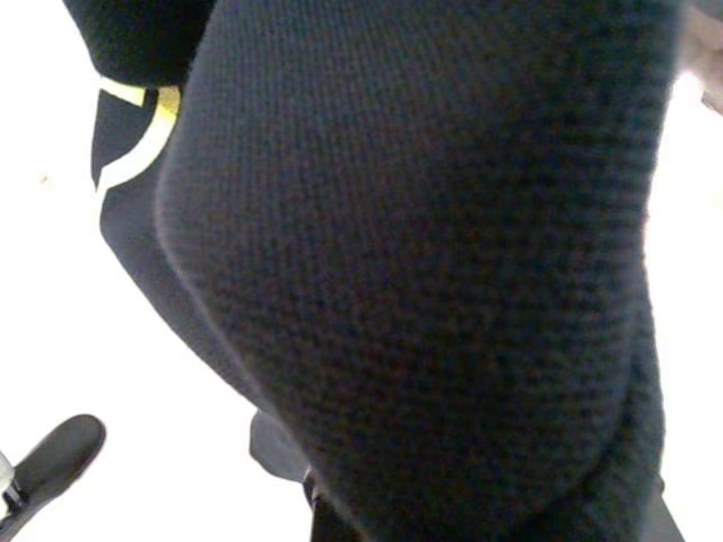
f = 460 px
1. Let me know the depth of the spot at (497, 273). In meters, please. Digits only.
0.056
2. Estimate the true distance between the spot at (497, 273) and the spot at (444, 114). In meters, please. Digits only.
0.025
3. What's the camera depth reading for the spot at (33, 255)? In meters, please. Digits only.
0.706
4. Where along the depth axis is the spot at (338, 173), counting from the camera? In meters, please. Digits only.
0.061
